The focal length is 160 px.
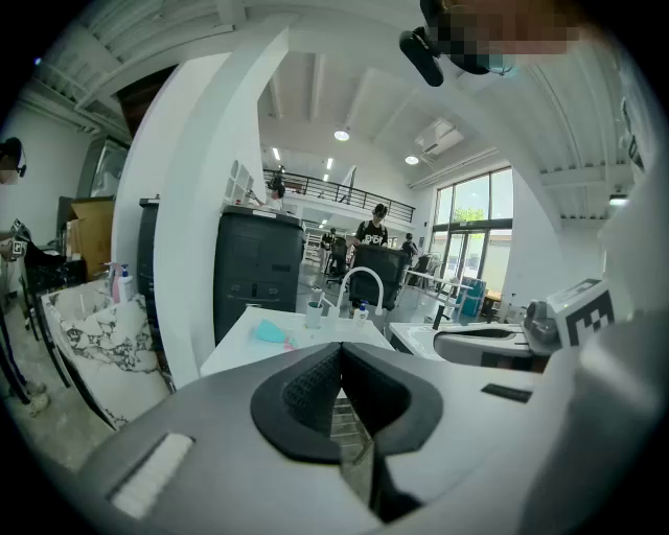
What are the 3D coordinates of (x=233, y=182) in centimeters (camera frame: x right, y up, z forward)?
(-139.1, 113.3, 177.6)

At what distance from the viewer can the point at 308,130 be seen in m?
4.521

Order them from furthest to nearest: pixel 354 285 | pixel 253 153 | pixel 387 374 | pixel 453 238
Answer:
pixel 453 238 > pixel 253 153 > pixel 354 285 > pixel 387 374

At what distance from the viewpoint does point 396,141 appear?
461.6 cm

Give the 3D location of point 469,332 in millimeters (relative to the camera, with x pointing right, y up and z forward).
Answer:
(172, -87, 159)

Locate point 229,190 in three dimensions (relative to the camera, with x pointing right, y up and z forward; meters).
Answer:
(-1.404, 0.988, 1.731)

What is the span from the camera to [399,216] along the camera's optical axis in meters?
6.398

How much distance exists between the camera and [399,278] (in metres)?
1.460

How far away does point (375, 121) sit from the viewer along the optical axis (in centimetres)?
398.7

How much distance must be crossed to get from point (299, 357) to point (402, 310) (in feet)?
10.270

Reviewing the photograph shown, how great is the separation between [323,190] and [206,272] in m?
5.863

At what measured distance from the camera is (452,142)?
363.3 cm

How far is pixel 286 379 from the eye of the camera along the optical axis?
6.1 cm

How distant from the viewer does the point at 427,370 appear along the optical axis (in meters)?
0.061

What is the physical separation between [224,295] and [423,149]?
20.210ft

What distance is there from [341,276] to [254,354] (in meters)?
3.152

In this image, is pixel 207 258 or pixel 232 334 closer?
pixel 232 334

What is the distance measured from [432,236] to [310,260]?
504.5 centimetres

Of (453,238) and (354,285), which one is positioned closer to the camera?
(354,285)

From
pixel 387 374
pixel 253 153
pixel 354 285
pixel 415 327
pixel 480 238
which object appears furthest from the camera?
pixel 480 238

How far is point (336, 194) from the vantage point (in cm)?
587.7

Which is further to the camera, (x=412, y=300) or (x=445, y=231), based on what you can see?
(x=445, y=231)

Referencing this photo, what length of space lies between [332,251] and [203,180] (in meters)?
2.986
